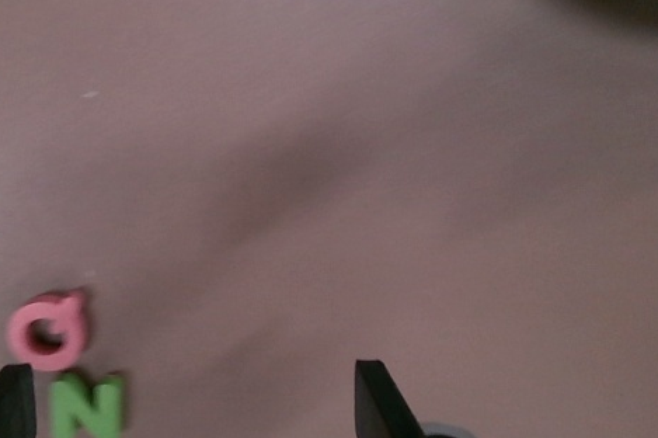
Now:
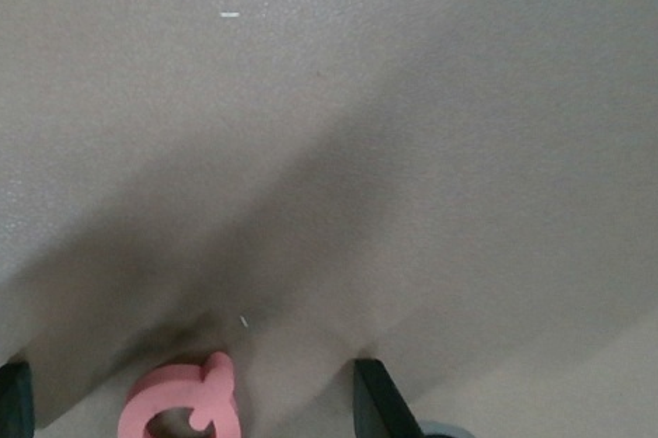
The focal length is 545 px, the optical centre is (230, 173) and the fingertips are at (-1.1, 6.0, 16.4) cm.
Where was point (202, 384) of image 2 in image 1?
[60, 306]
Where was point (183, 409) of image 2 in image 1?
[48, 320]
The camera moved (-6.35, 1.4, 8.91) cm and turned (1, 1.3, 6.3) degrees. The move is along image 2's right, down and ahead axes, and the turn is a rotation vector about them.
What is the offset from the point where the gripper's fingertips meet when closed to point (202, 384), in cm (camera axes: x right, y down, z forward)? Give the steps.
Same point in image 1: (60, 306)
Lens distortion: small
Without the rotation = (60, 306) rotated by (-1, -1.3, -6.3) degrees = (62, 336)
Shift in x = 62 - 202 = -140 px
Pixels from centre = 62 - 230 = -168 px
Depth = (focal length * move right - pixels from centre * move ahead) / shift = (545 * (-6.35) - (-168) * 8.91) / (-140) = (-3460.75 - (-1496.88)) / (-140) = -1963.87 / (-140) = 14.0 cm
Right of the camera = (x - centre x) * depth / focal length = (202 - 230) * 14.0 / 545 = -0.7 cm
Down from the camera = (y - centre y) * depth / focal length = (384 - 173) * 14.0 / 545 = 5.4 cm
Offset = (right, down, depth) - fingertips = (-0.7, 5.4, 14.0) - (-1.1, 6.0, 16.4) = (0.4, -0.6, -2.4) cm
Between the fingers? yes
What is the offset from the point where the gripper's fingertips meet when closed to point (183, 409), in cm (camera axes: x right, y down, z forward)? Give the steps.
Same point in image 1: (48, 320)
Lens distortion: small
Without the rotation = (48, 320) rotated by (-1, -1.3, -6.3) degrees = (51, 351)
Shift in x = 51 - 183 = -132 px
Pixels from centre = 51 - 230 = -179 px
Depth = (focal length * move right - pixels from centre * move ahead) / shift = (545 * (-6.35) - (-179) * 8.91) / (-132) = (-3460.75 - (-1594.89)) / (-132) = -1865.86 / (-132) = 14.1 cm
Right of the camera = (x - centre x) * depth / focal length = (183 - 230) * 14.1 / 545 = -1.2 cm
Down from the camera = (y - centre y) * depth / focal length = (409 - 173) * 14.1 / 545 = 6.1 cm
Offset = (right, down, depth) - fingertips = (-1.2, 6.1, 14.1) - (-1.1, 6.0, 16.4) = (-0.1, 0.1, -2.3) cm
Between the fingers? yes
